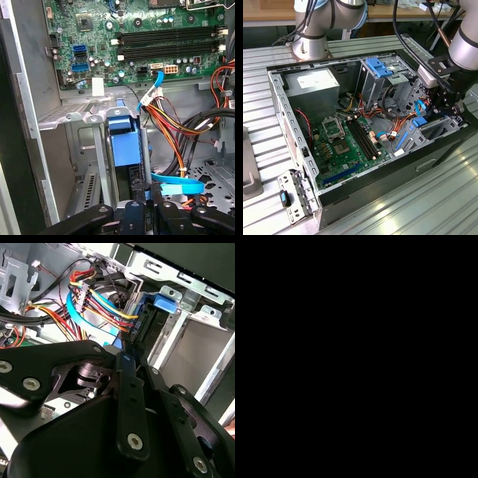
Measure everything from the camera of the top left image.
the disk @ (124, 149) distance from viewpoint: 0.155 meters
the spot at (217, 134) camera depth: 0.319 meters
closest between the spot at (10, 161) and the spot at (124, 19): the spot at (10, 161)
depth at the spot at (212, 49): 0.273 meters
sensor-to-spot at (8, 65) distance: 0.127 meters
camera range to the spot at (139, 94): 0.298 meters
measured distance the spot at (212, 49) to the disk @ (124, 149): 0.218 meters
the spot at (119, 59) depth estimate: 0.259 meters
